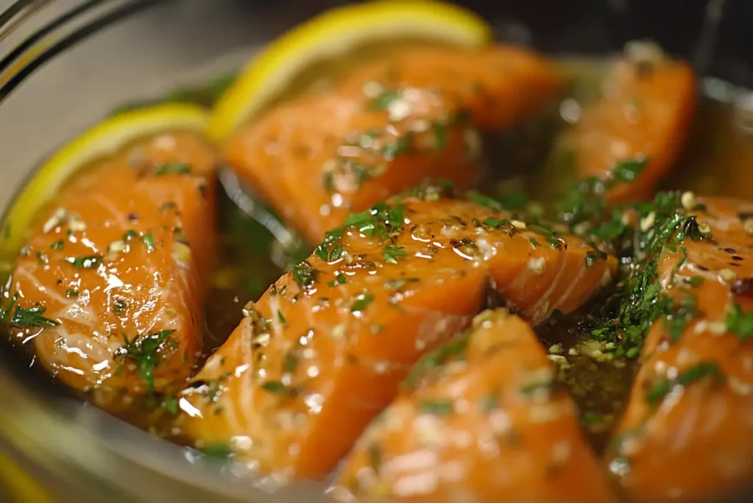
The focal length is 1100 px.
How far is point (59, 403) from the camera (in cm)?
20.8
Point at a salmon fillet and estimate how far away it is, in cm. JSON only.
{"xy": [373, 324], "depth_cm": 22.9}
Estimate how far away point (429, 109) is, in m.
0.30
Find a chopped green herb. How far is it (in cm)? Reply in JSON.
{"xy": [682, 380], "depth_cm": 21.7}
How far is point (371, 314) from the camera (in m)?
0.23
